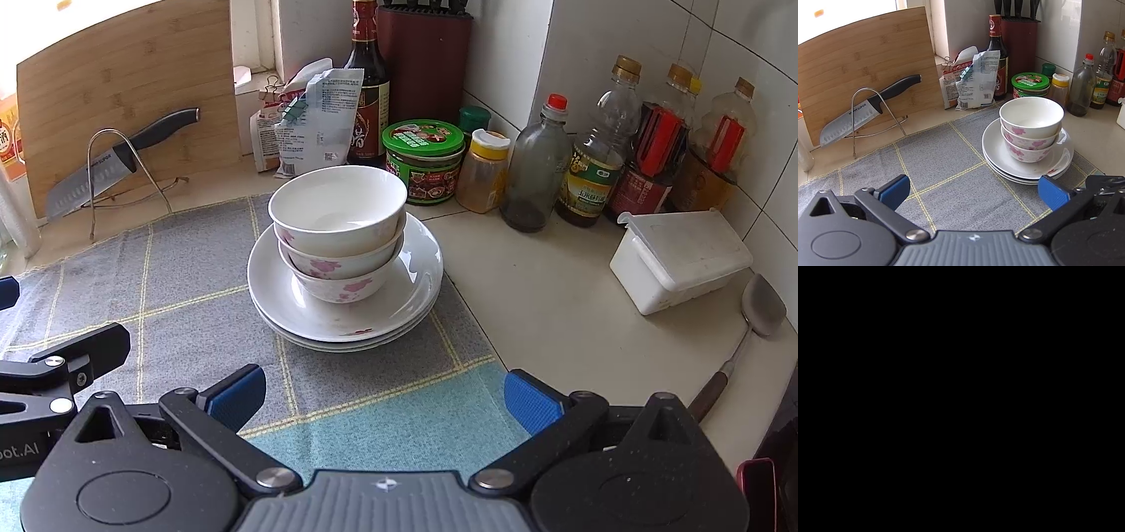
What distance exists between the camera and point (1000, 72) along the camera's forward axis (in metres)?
0.510

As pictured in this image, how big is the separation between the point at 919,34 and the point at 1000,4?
0.786 ft

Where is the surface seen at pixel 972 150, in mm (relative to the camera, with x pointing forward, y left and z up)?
(418, -24, -38)

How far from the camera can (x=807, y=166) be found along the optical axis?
1.312 ft

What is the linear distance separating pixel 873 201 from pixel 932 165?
1.014ft

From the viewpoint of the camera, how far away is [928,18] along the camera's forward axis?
0.546 metres

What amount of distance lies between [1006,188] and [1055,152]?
12.0cm

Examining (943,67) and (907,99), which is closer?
(907,99)

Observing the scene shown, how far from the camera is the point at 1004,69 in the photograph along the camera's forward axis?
0.506 m

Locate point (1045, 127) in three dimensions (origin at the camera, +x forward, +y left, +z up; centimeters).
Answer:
(28.1, -12.8, 0.8)

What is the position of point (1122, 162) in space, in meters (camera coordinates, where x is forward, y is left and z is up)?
(0.340, -0.367, -0.070)

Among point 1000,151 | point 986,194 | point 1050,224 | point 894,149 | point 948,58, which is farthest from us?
point 948,58

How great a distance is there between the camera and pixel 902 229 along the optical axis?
6.2 cm

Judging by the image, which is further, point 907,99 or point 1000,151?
point 907,99

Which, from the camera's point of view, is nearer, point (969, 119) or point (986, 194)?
point (986, 194)

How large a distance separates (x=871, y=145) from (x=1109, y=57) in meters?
0.678

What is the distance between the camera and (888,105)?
0.431 metres

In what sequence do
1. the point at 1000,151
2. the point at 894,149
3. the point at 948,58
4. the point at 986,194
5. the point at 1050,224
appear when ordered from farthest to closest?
the point at 948,58, the point at 894,149, the point at 1000,151, the point at 986,194, the point at 1050,224

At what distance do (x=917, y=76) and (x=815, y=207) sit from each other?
1.270 ft

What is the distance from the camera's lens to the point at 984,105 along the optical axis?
1.740ft

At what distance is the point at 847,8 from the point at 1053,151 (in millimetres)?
714

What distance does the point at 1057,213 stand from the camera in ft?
0.224

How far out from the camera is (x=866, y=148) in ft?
1.477
